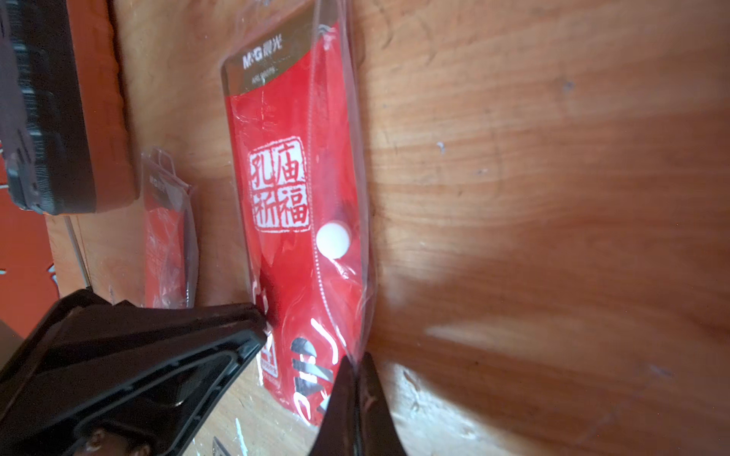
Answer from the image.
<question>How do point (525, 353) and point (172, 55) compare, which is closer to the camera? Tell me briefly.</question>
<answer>That's point (525, 353).</answer>
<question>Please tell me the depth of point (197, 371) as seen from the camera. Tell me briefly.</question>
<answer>About 5 inches from the camera.</answer>
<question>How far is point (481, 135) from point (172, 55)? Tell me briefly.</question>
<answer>Roughly 8 inches.</answer>
